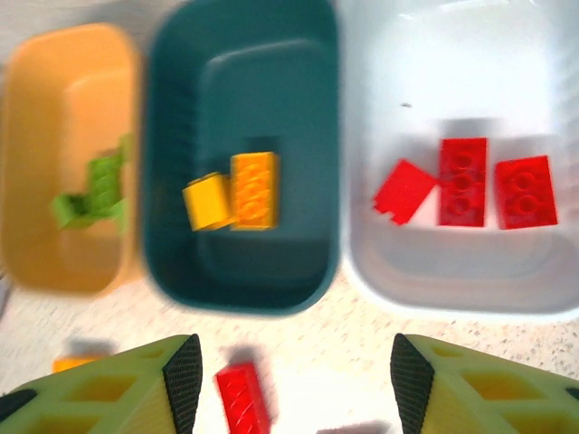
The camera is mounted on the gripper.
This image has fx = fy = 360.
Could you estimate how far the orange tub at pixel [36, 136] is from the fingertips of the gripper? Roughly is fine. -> roughly 16 in
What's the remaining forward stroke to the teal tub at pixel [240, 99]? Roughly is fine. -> roughly 11 in
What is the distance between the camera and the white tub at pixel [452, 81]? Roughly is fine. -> roughly 11 in
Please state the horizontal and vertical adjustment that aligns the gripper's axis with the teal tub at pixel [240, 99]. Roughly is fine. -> left by 2 in, then up by 1 in
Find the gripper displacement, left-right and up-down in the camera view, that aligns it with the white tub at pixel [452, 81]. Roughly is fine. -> right by 5 in, then up by 2 in
